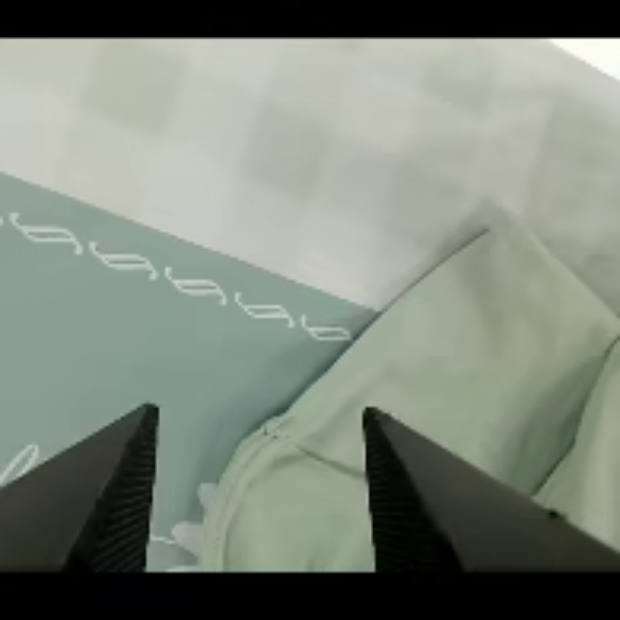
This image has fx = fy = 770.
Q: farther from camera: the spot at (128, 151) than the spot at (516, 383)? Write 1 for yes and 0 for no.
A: 0
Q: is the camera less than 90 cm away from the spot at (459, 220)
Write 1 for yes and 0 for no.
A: 1
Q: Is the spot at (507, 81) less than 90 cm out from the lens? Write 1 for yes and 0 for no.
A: 1
